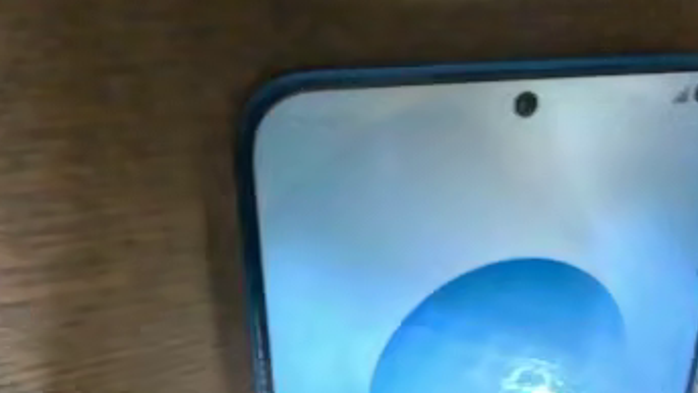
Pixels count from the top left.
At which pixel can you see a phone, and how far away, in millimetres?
(493,279), 94mm
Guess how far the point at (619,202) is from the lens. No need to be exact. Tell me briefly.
Roughly 93mm.
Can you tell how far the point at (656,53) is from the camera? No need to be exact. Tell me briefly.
Looks like 99mm.
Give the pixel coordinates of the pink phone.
I'd need a view that shows the pink phone, and this one doesn't.
